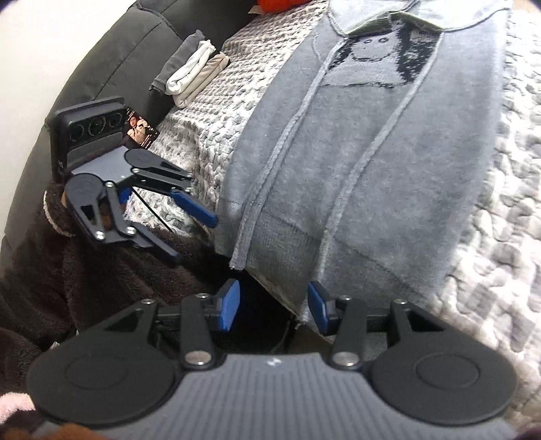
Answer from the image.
distance from the grey-blue knit sweater @ (355, 161) to the dark padded headboard @ (111, 68) is roughly 86.9 cm
From the lens, the grey-blue knit sweater @ (355, 161) is about 18.9 cm away.
Comparing the point at (287, 231) with the dark padded headboard @ (111, 68), the nearer to the camera is the point at (287, 231).
Of the point at (254, 107) and the point at (373, 215), the one sitting further away is the point at (254, 107).
